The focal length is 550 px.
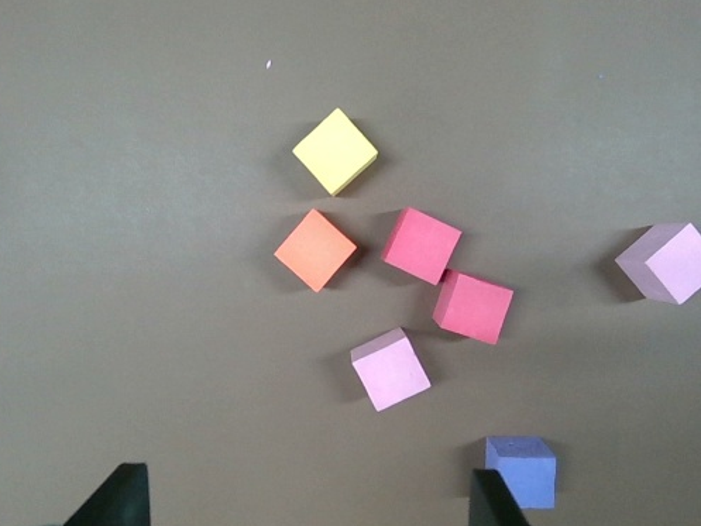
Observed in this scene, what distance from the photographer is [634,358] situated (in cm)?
62.8

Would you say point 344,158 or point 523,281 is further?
point 523,281

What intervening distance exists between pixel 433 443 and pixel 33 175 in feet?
1.799

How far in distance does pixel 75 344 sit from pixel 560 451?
1.903ft

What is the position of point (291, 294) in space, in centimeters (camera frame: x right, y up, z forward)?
(-6.7, -3.6, 61.9)

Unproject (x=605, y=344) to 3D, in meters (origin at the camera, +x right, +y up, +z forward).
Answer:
(0.294, -0.095, 0.627)

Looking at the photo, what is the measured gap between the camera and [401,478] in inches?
24.99

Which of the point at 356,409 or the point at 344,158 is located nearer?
the point at 344,158

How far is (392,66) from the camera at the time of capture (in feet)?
1.983

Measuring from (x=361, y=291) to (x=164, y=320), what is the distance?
22.8 cm

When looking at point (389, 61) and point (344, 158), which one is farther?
point (389, 61)

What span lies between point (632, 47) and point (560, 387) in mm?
385

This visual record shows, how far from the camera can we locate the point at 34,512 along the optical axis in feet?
2.074

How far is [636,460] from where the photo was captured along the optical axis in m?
0.635

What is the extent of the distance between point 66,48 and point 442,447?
0.614m

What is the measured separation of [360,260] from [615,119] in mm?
321

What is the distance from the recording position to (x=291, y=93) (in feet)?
1.986

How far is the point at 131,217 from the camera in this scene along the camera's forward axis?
0.611m

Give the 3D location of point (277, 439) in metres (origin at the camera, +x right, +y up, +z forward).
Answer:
(-0.086, -0.207, 0.630)

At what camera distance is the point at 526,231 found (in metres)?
0.618

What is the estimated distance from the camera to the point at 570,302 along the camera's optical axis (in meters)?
0.623
